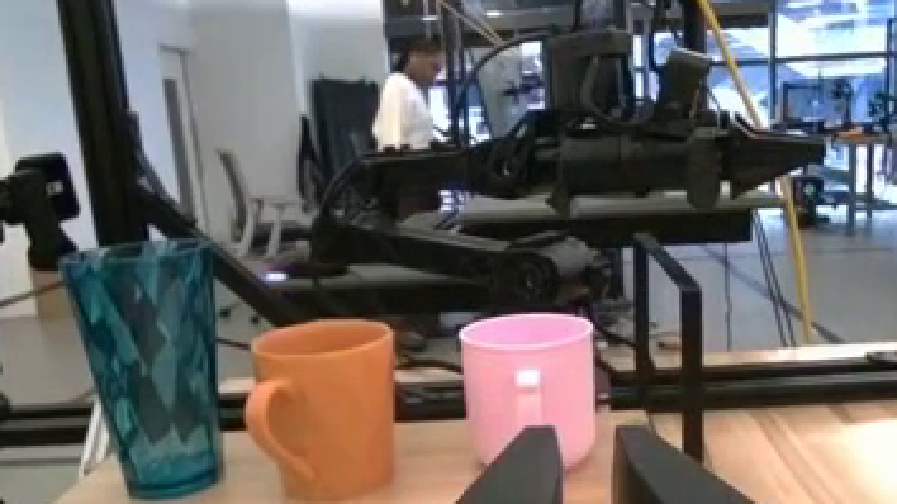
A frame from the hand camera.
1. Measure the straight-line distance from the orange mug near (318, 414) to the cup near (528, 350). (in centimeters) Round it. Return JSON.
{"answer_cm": 13}
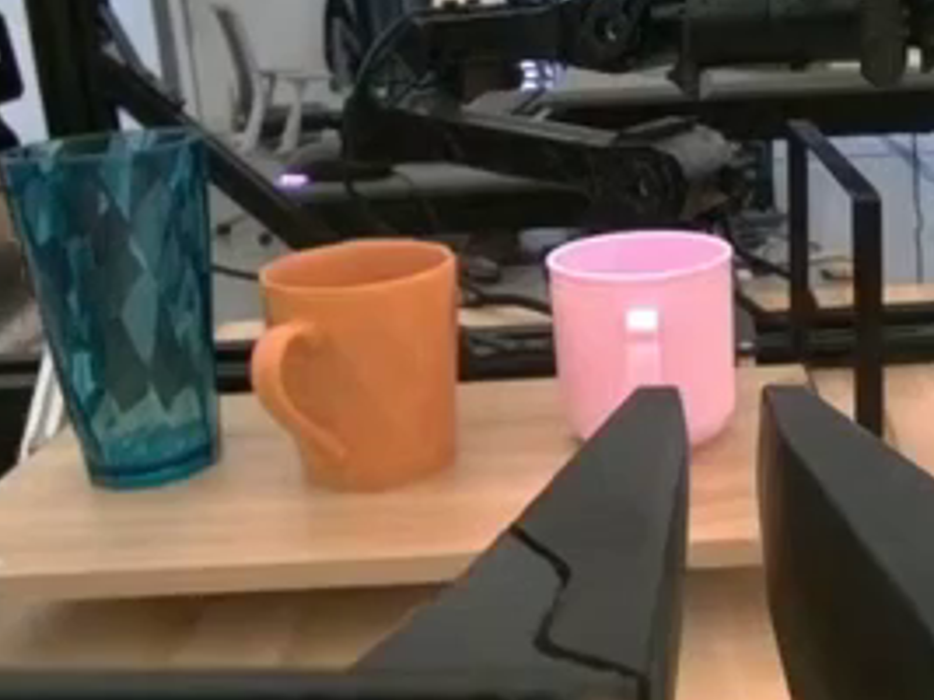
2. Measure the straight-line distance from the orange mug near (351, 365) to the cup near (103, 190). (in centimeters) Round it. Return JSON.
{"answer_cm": 13}
